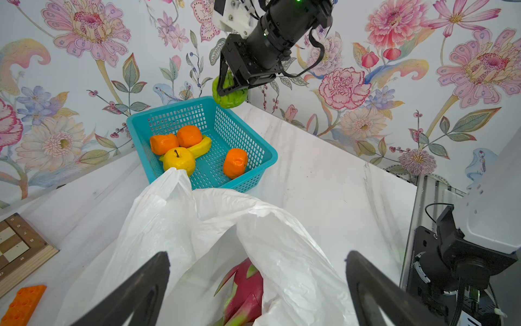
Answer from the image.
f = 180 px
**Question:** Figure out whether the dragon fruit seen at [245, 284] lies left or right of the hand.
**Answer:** Left, no doubt.

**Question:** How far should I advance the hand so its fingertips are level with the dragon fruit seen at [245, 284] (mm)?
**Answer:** Roughly 102 mm.

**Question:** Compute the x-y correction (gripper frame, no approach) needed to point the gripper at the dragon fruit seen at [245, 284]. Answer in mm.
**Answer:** It's 17 mm left and 189 mm down.

